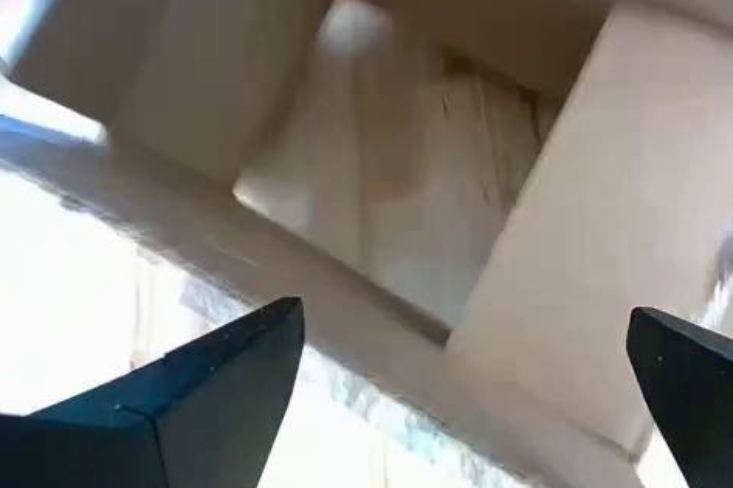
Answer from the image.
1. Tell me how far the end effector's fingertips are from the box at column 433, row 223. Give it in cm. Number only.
23.3
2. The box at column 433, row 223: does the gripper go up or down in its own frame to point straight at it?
down
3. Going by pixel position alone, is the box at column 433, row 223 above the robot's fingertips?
yes
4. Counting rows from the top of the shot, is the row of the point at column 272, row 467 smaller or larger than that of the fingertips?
larger
